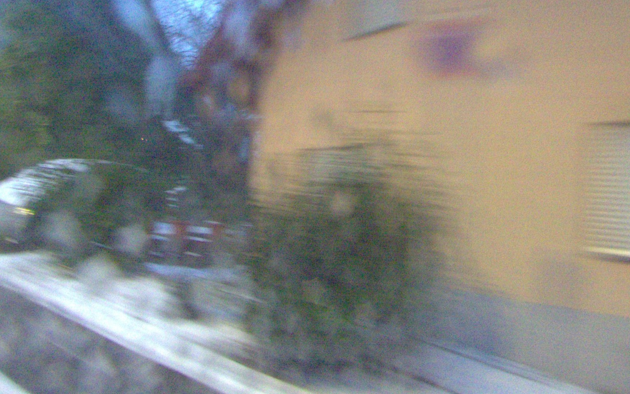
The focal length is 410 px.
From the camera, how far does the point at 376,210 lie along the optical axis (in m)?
2.97

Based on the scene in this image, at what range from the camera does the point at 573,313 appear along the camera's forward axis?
13.6ft

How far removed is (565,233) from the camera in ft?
14.0

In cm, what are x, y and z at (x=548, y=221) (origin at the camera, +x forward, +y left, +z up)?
(436, -236, -24)

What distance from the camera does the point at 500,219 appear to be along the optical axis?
4650mm

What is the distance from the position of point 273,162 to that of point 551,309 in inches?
171

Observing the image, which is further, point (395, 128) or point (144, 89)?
point (144, 89)

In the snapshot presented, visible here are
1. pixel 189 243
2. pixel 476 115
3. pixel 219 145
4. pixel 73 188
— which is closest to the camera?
pixel 476 115

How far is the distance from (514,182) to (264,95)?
4.29 m

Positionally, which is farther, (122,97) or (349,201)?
(122,97)

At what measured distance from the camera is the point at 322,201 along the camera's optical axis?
3443 millimetres

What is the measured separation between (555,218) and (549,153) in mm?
639

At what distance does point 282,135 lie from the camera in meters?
6.82

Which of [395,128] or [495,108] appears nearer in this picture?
[495,108]

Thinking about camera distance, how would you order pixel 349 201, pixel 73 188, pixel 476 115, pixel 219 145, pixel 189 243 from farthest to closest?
pixel 219 145, pixel 189 243, pixel 73 188, pixel 476 115, pixel 349 201

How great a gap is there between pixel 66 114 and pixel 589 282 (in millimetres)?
11183

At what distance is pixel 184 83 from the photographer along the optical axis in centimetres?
689

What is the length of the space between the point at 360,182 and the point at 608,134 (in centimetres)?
267

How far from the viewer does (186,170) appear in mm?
12231

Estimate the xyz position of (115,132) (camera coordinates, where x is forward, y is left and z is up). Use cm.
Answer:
(1047, 531, 165)

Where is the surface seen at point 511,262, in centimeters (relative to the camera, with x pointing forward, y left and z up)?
(454, -208, -67)

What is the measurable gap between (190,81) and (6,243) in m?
3.76

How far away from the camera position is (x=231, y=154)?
14.1m
